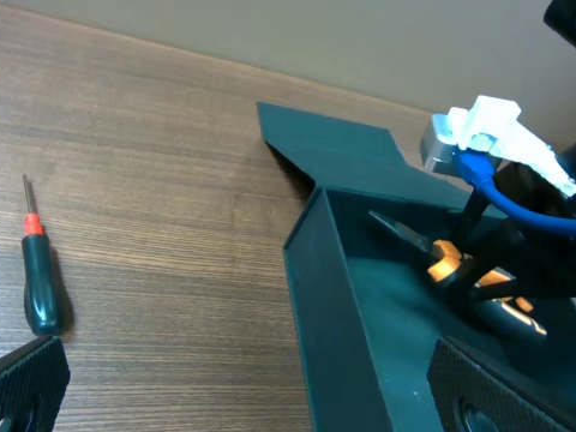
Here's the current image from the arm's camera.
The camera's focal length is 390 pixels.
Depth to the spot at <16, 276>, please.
24.5 cm
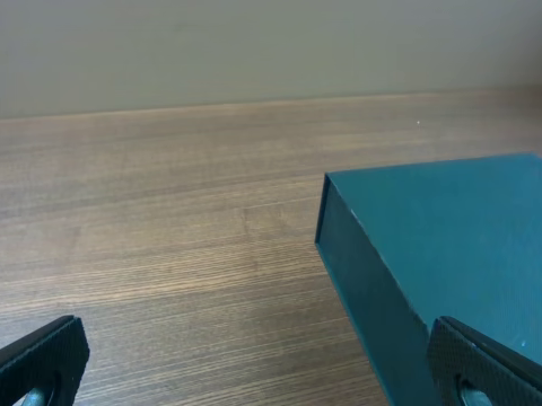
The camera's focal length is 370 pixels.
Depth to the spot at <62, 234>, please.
34.8 cm
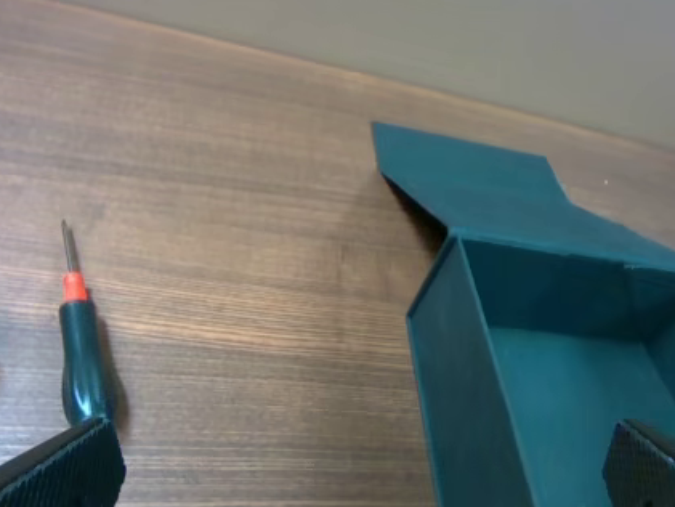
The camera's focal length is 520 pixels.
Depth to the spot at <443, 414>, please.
27.5 cm
